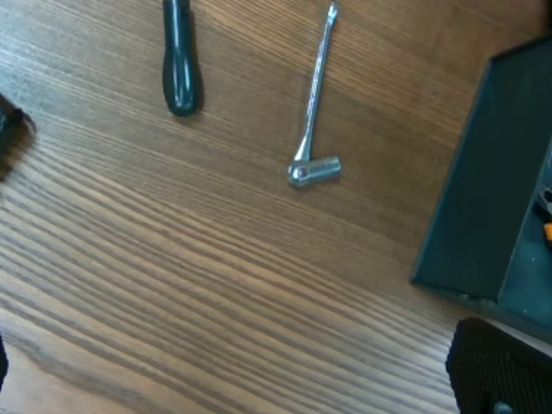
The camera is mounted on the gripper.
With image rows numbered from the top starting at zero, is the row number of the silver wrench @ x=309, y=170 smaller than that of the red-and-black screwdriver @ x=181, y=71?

no

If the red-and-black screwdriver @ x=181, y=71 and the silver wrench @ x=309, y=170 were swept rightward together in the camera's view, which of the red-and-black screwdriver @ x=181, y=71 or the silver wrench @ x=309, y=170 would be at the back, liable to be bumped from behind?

the red-and-black screwdriver

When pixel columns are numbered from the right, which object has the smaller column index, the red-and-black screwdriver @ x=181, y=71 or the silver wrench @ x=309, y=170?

the silver wrench

